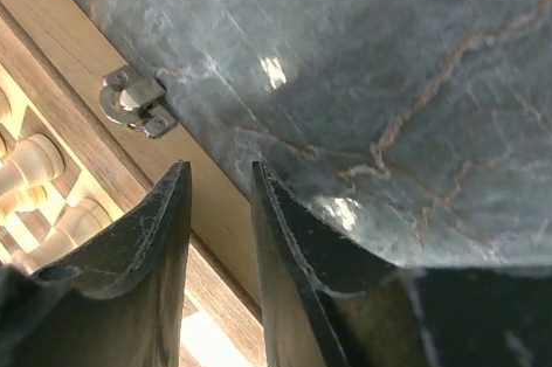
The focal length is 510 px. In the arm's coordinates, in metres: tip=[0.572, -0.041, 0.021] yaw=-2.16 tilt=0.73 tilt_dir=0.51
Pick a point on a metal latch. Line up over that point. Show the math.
Metal latch: pixel (131, 95)
Where the gripper would land: (238, 159)
Offset right in the picture ≈ -0.031 m
Offset up in the picture ≈ 0.018 m
Picture right, in the arm's axes = (cos(yaw), sin(yaw)) = (cos(-2.16), sin(-2.16)) = (-0.556, -0.831)
Picture up, in the arm's axes = (-sin(yaw), cos(yaw)) = (0.831, -0.556)
Move = offset right × picture right + offset up × picture up = -0.031 × (-0.556, -0.831) + 0.018 × (0.831, -0.556) = (0.032, 0.016) m
Target = tip + move = (0.572, -0.041) + (0.032, 0.016) = (0.604, -0.025) m
Distance to move = √(0.032² + 0.016²) = 0.036 m
Lined up before moving (within 0.02 m)? 0.036 ≥ 0.02, so no
